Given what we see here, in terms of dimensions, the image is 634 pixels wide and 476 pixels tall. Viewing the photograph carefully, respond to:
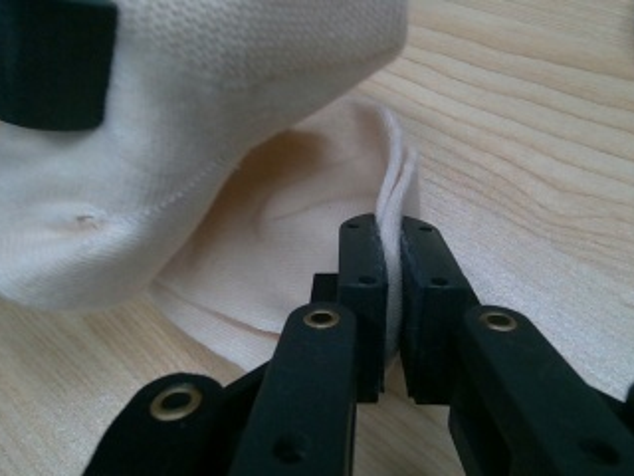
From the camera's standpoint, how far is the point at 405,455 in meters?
0.09

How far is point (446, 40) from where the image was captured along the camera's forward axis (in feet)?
0.52

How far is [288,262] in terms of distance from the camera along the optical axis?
102 mm

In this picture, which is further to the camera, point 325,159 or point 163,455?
point 325,159

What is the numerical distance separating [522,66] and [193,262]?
127 millimetres

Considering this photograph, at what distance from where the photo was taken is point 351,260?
8.0 centimetres

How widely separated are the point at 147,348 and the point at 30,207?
52mm

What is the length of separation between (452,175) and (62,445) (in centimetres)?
12.5

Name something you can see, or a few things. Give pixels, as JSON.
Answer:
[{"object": "sock", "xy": [258, 149]}]

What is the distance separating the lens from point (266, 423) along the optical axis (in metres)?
0.05

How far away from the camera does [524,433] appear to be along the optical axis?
48 millimetres

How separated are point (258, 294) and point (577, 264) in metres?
0.08

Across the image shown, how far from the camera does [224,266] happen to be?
10.8cm

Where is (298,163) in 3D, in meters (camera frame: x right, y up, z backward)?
(-0.005, 0.020, -0.118)

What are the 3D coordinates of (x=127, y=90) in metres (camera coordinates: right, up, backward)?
(-0.029, 0.023, -0.068)

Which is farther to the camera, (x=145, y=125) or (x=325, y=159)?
(x=325, y=159)

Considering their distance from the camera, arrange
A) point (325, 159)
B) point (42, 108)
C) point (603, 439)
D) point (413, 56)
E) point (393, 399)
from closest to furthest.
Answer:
point (603, 439)
point (42, 108)
point (393, 399)
point (325, 159)
point (413, 56)

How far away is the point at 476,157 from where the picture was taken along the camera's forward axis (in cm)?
12.9
